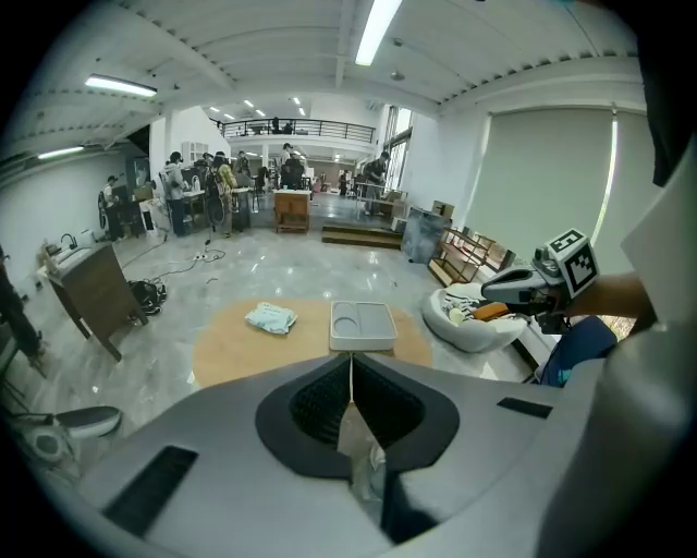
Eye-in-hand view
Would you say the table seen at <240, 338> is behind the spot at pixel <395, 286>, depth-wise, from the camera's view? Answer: no
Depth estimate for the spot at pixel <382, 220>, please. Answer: I'd say 3.91 metres.
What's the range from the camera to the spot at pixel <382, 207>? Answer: Somewhere near 4.02 metres.
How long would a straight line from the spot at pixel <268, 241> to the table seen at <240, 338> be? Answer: Around 2.36 metres, point to point.
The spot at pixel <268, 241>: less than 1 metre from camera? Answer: no
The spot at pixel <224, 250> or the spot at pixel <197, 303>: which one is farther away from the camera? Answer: The spot at pixel <224, 250> is further away.
